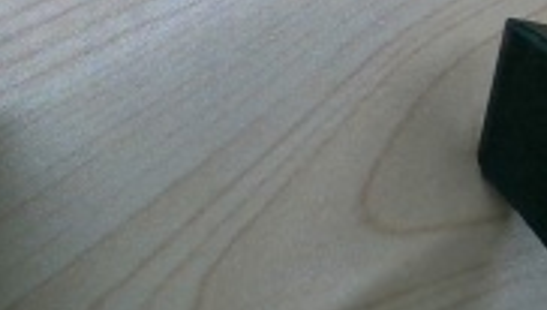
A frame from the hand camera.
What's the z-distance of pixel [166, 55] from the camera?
10.6 centimetres
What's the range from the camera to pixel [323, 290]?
9.9 centimetres
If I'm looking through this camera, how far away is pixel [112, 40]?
10.5 centimetres
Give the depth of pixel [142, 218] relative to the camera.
9.8 centimetres
